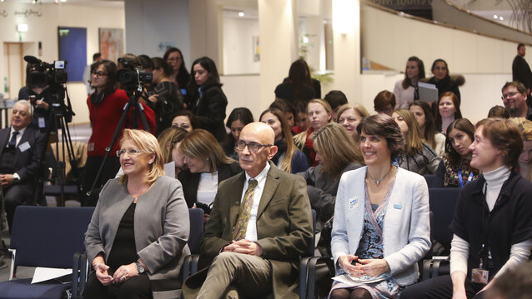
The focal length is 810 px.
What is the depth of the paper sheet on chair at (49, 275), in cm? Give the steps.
Edges: (32, 277), (72, 270)
Actual size ~ 23.1 cm
Apparent size = sqrt((72 - 32)**2 + (277 - 270)**2) = 41 px
Distance from the camera = focal length * actual size / apparent size = 810 * 23.1 / 41 = 456.4 cm
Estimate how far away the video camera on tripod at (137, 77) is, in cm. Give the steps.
Edges: (128, 54), (128, 95)
Actual size ~ 31.5 cm
Apparent size = 95 - 54 = 41 px
Distance from the camera = focal length * actual size / apparent size = 810 * 31.5 / 41 = 622.3 cm
